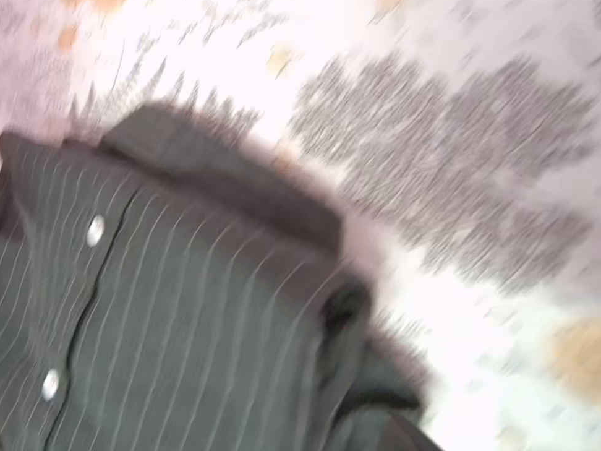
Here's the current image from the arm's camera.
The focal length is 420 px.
The shirt seen at (181,344) has a depth from the camera of 0.20 m.
The vector from the surface at (109,43) to the shirt seen at (181,344) has a length of 0.21 m.
The distance of the surface at (522,249) from the surface at (2,326) is about 0.30 m.
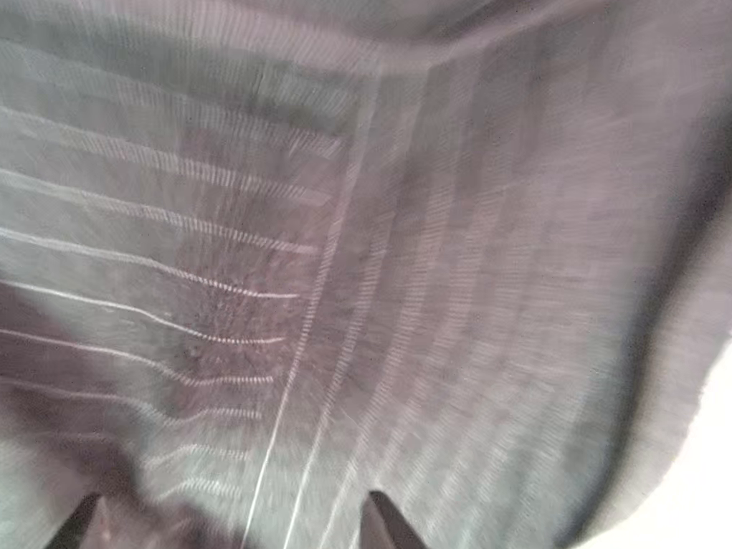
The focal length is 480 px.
The cloth seen at (1,203) has a depth from the camera of 0.09 m.
The vector from the surface at (184,547) to the cloth seen at (1,203) has a length of 0.10 m.
The distance of the surface at (322,435) from the surface at (170,42) is about 0.11 m.
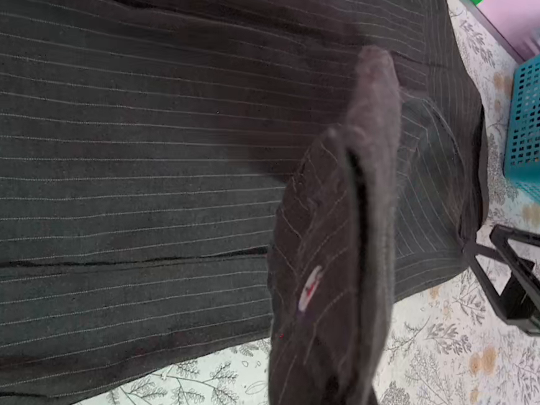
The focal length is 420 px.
The surface at (104,16) has a depth from the camera of 0.29 m.
The vector from the surface at (22,350) to the surface at (202,53) has a length of 0.21 m.
The distance of the surface at (26,334) from the surface at (32,19) is about 0.17 m.
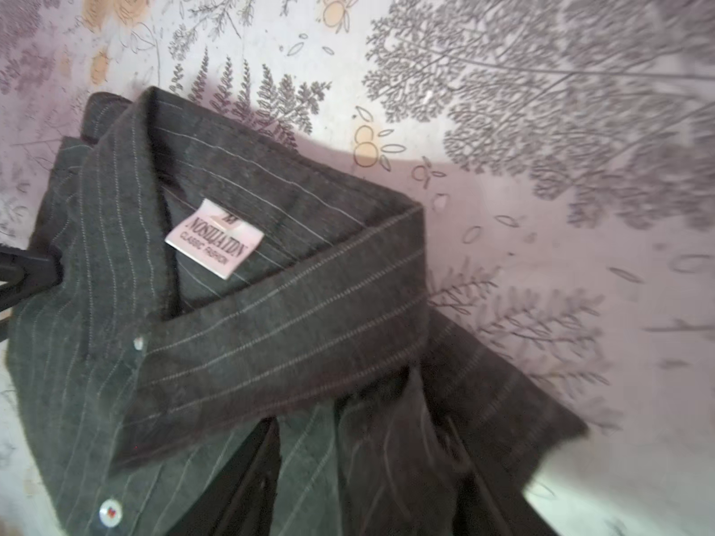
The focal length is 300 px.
The surface at (568,57) has a depth from the camera of 0.09 m.
The vector from the collar seen at (290,315) to the surface at (568,57) has a length of 0.12 m.
The distance of the surface at (439,292) from the surface at (22,466) is about 0.41 m.
